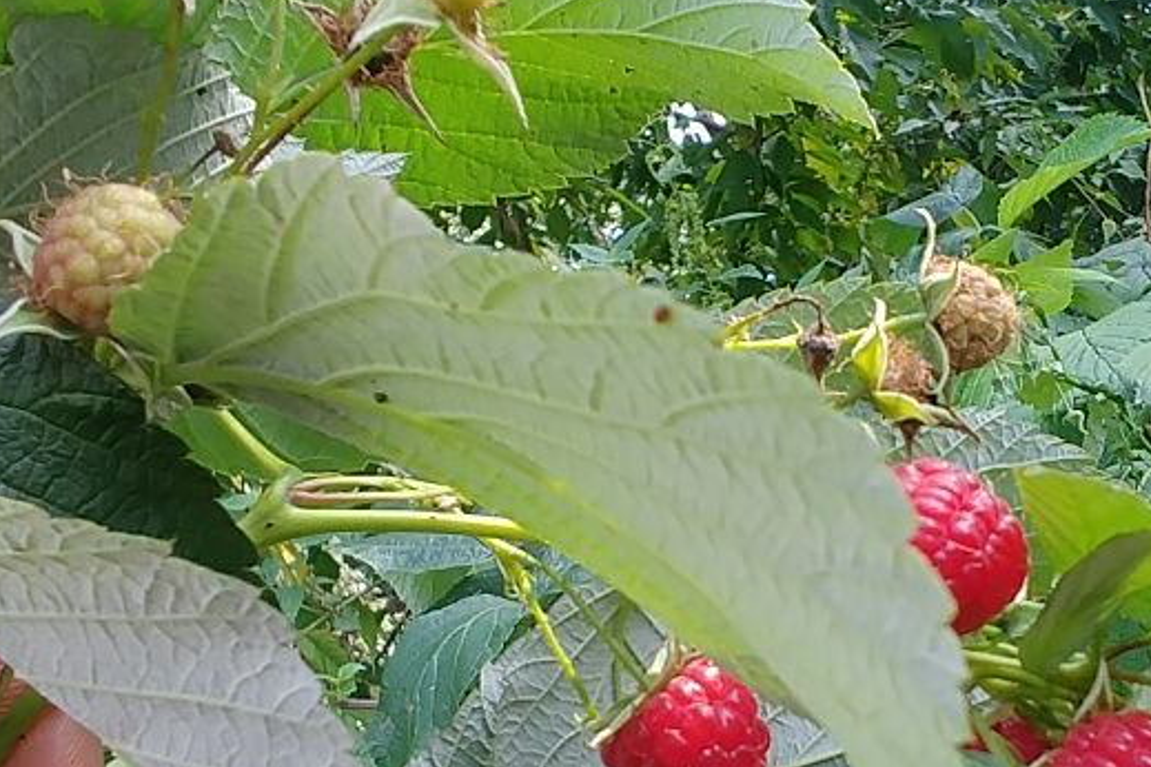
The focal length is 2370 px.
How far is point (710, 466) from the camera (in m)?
0.13
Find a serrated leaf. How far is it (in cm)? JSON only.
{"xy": [597, 464], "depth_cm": 13.4}
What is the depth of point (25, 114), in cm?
16.5
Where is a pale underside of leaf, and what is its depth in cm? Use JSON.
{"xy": [160, 694], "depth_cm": 13.9}
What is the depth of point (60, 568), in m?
0.14
